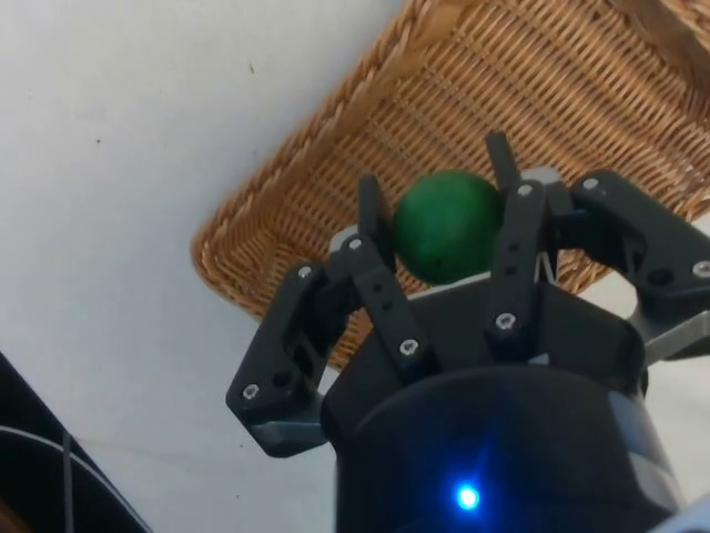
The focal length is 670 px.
Is distance camera to the woven wicker basket at pixel (523, 122) smaller than 20 cm? Format: JSON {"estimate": false}
What depth would a depth sensor at the camera report for pixel (13, 429) (cm)? Round it. Format: JSON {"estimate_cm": 68}
Depth reading at pixel (64, 500) (cm)? Round it. Format: JSON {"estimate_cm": 74}
